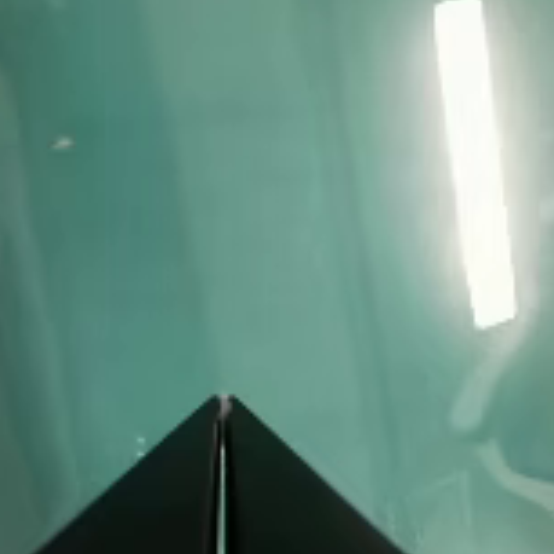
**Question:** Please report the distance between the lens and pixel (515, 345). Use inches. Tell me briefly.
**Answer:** Pixel (515, 345) appears at a camera distance of 21.3 inches.

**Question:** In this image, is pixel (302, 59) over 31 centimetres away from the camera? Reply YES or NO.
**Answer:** YES

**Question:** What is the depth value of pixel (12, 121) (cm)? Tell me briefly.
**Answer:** In this image, the depth of pixel (12, 121) is roughly 39.4 centimetres.

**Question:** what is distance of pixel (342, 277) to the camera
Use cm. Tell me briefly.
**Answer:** In this image, the depth of pixel (342, 277) is roughly 48.0 centimetres.

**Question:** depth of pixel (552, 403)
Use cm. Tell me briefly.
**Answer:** The z-distance from the camera to pixel (552, 403) is 56.4 centimetres.

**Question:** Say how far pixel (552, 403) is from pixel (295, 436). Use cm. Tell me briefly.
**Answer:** Taking depth into account, pixel (552, 403) and pixel (295, 436) are 18.3 centimetres apart.

